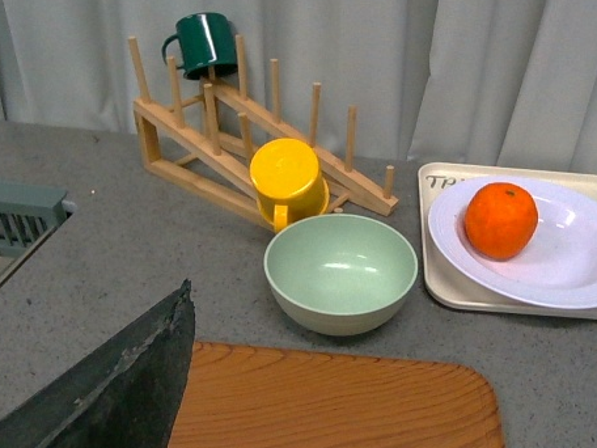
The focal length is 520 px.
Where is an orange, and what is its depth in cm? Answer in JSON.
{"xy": [500, 215], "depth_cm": 52.3}
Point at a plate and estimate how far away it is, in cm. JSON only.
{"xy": [583, 261], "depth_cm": 57.8}
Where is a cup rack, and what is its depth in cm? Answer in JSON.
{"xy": [224, 153], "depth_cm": 59.9}
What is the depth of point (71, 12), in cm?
68.4
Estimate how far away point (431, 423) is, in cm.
38.4
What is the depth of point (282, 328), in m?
0.467
